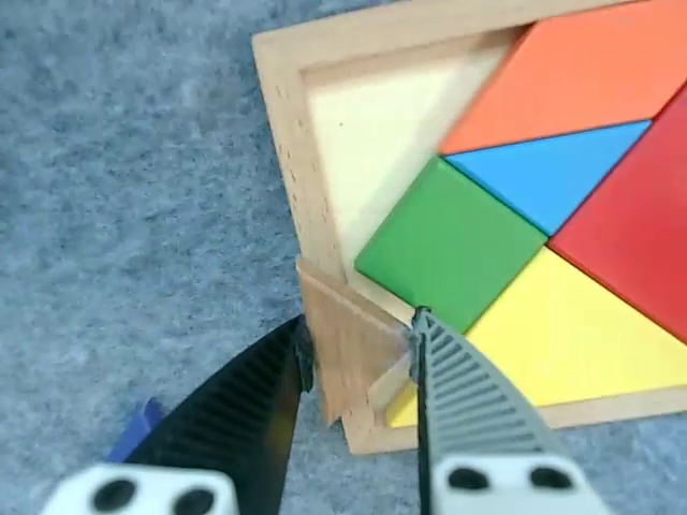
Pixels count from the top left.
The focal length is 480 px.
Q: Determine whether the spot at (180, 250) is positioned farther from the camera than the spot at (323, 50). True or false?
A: True
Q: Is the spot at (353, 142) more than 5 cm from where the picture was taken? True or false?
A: True
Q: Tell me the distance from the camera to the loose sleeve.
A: No loose sleeve in view, so I can't say.
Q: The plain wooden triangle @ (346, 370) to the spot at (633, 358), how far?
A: 7.8 cm
